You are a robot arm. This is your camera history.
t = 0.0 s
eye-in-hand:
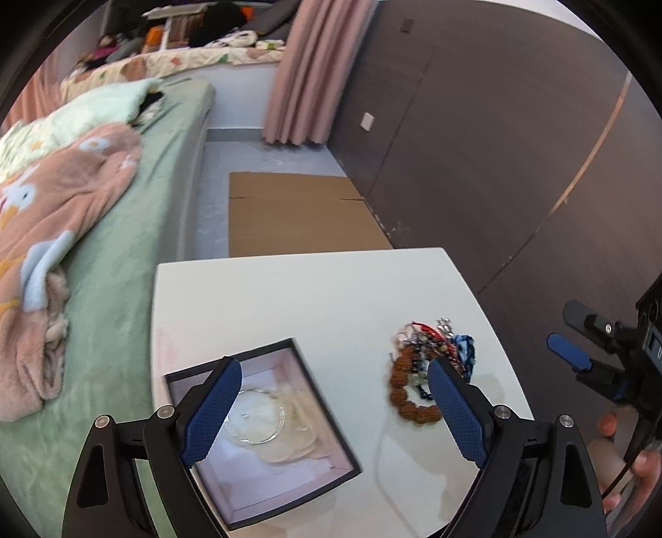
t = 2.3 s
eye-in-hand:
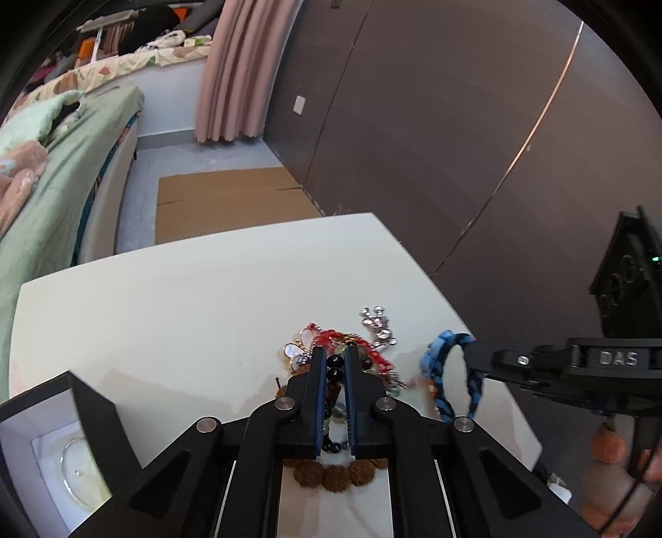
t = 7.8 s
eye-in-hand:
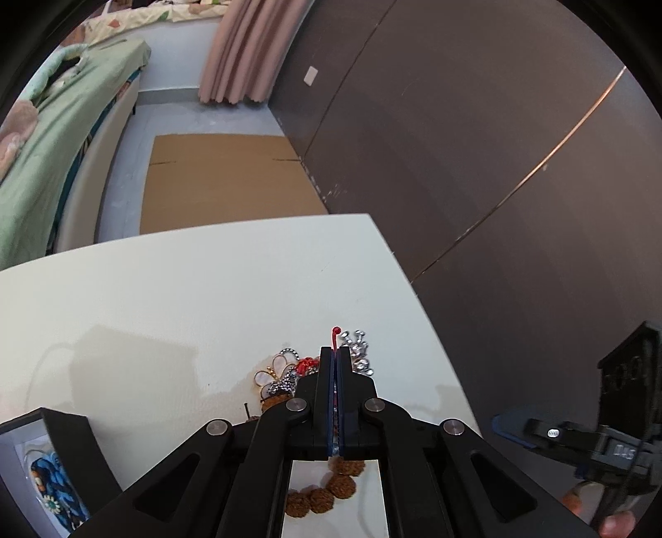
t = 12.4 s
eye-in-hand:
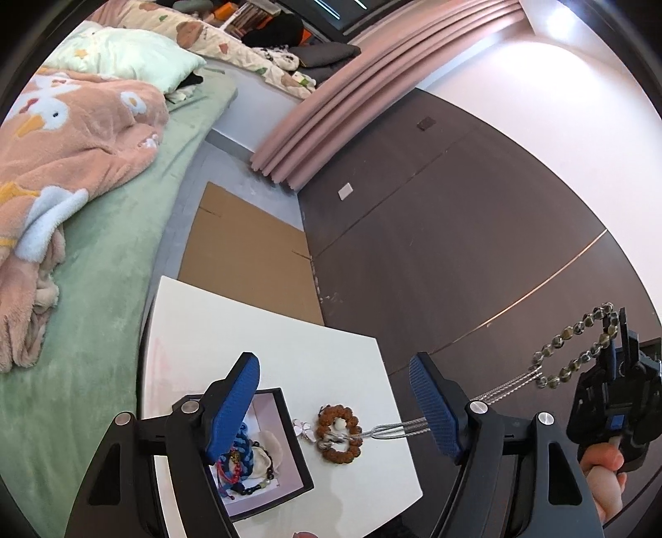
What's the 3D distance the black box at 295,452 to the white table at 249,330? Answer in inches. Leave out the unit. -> 6.9
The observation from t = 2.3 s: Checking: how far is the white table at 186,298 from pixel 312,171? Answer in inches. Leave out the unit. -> 40.9
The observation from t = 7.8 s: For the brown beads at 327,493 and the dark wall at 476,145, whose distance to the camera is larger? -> dark wall
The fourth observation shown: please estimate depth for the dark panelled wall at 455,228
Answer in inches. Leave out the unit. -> 34.3
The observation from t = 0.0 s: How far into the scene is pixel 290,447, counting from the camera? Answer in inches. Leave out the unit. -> 7.3
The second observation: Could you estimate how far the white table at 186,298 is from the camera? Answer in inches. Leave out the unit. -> 7.0
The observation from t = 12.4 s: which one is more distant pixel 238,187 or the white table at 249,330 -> pixel 238,187
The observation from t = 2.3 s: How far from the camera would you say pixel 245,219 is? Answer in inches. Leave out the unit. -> 36.3
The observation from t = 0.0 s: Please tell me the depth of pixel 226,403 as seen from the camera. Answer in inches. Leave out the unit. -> 3.4
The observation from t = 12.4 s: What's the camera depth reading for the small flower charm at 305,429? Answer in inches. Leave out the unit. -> 11.9
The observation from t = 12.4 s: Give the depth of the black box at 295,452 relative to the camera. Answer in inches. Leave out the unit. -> 8.6
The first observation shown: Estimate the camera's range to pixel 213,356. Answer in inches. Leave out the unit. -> 8.6
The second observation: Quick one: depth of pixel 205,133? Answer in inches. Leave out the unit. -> 44.4
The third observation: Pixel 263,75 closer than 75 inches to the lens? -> yes
